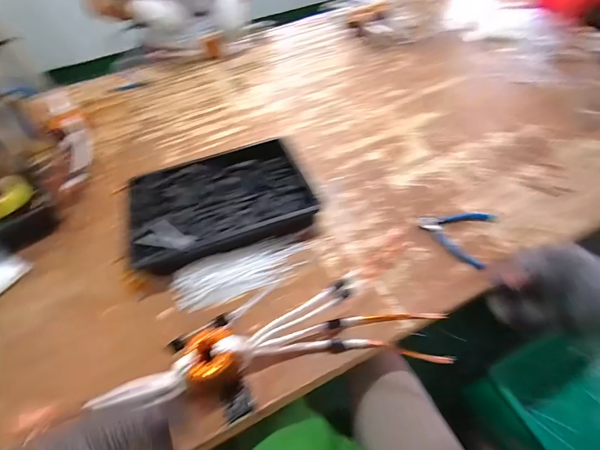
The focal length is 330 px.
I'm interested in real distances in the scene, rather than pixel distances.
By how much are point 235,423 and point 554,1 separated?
5.388 ft

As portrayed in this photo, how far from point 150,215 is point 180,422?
37.8cm

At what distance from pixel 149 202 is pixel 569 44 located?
131.2 cm

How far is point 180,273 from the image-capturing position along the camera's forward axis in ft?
1.984

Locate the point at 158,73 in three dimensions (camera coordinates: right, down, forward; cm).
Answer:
(-49.0, -52.5, 112.9)

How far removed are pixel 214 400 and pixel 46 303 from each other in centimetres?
35.8

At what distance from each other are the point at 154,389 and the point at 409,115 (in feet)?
2.795

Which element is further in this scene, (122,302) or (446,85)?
(446,85)

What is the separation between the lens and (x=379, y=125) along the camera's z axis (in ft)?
2.718

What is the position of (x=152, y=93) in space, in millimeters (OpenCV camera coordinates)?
(-474, -422, 1051)

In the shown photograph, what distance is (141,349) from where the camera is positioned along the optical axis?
523mm

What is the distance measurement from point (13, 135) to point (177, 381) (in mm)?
757

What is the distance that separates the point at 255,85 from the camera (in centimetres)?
102.8

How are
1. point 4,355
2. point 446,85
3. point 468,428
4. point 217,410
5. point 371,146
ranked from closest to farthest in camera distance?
point 217,410
point 4,355
point 371,146
point 446,85
point 468,428

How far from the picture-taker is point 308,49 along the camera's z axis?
44.38 inches

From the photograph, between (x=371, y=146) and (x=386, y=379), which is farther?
(x=371, y=146)

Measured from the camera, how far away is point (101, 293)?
22.79 inches

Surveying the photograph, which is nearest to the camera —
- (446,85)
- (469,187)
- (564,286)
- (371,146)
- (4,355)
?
(564,286)

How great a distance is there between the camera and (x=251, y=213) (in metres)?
0.655

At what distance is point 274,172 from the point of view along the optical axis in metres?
0.714

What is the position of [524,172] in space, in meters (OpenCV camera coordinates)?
(0.493, -0.115, 0.718)

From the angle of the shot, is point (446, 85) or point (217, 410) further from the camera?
point (446, 85)

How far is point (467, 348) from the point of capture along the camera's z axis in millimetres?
1052
